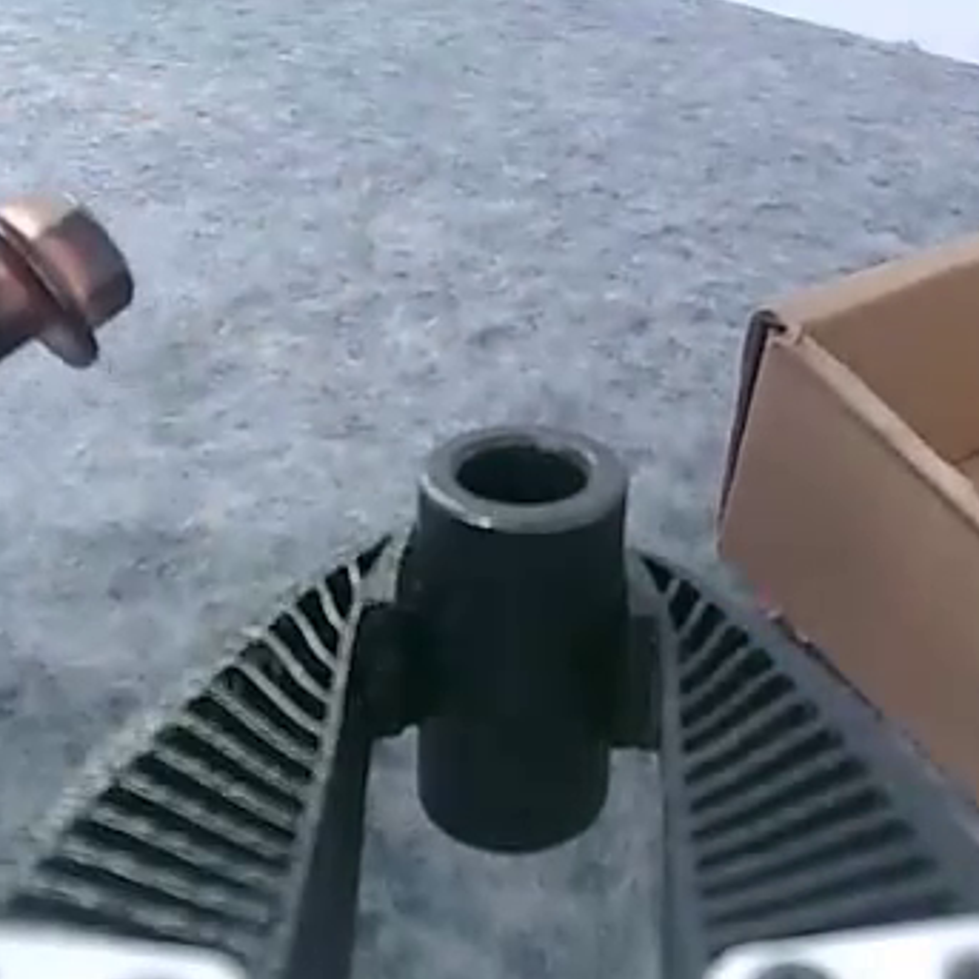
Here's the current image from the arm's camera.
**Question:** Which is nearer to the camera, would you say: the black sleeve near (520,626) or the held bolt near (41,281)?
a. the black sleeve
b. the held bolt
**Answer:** a. the black sleeve

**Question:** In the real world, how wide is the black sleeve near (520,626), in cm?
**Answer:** 1.9 cm

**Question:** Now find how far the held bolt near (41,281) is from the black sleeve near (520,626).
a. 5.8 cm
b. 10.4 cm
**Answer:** a. 5.8 cm

